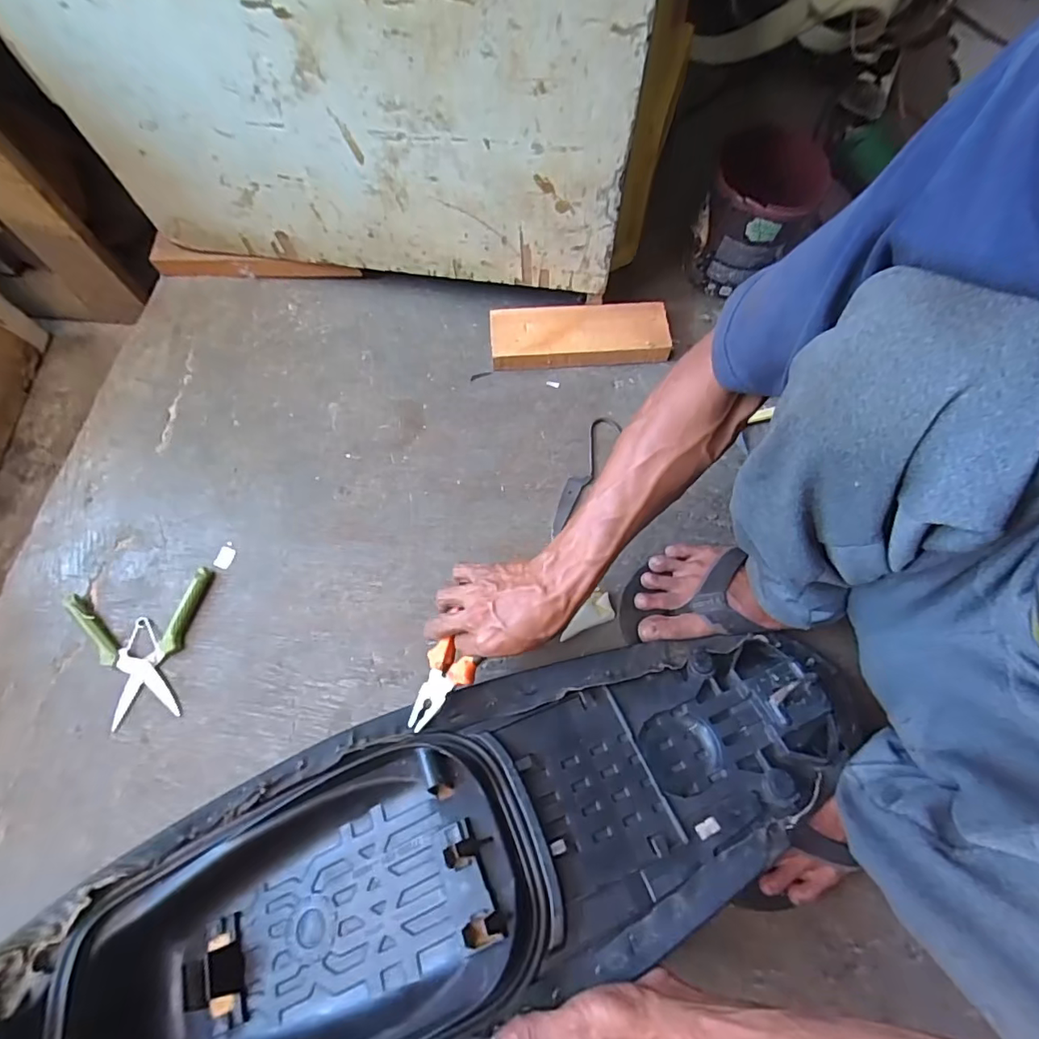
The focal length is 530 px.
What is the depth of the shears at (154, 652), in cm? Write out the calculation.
Edges: (66, 607), (216, 576)
Real size parallel to the image plane ≈ 16.9 cm
Size in the image = √((216 − 66)² + (607 − 576)²) = 153 px
Distance from the camera = focal length × real size ÷ size in the image = 530 × 16.9 ÷ 153 = 58.5 cm
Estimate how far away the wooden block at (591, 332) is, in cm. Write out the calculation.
Edges: (490, 340), (670, 330)
Real size parallel to the image plane ≈ 24.7 cm
Size in the image = √((670 − 490)² + (340 − 330)²) = 180 px
Distance from the camera = focal length × real size ÷ size in the image = 530 × 24.7 ÷ 180 = 72.7 cm
